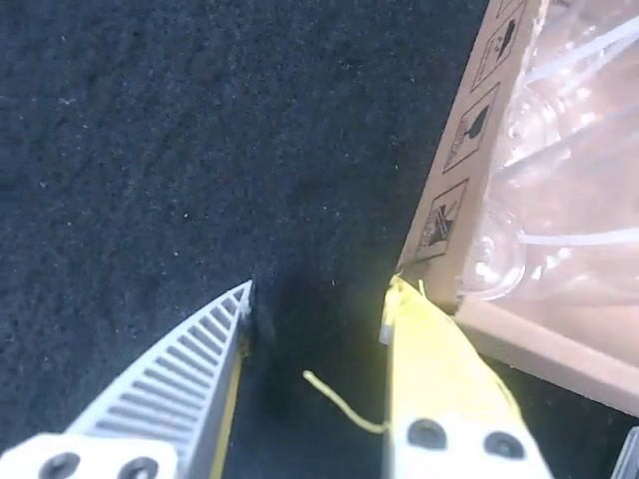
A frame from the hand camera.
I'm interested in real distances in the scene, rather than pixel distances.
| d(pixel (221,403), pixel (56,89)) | 4.5 in. |
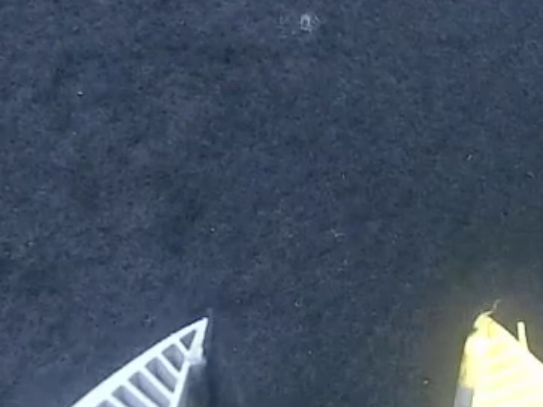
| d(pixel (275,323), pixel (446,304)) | 2.1 in. |
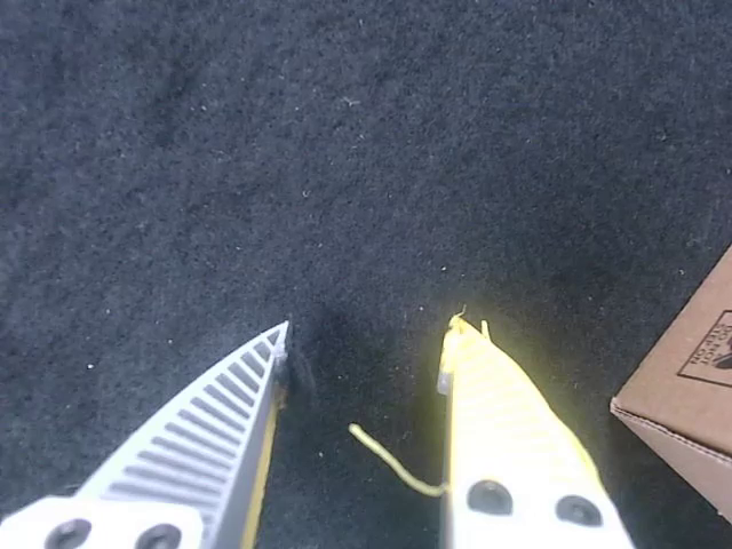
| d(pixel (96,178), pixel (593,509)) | 4.9 in. |
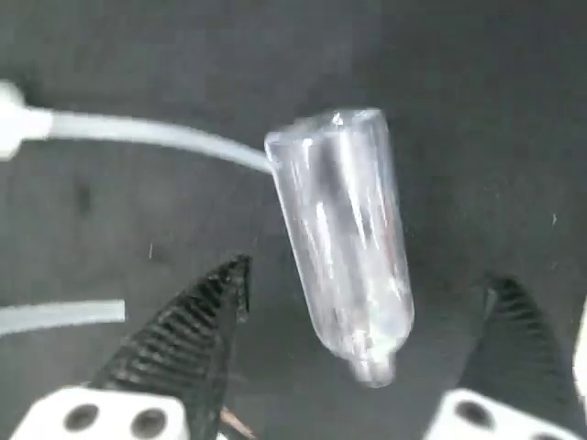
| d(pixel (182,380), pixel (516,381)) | 2.6 in. |
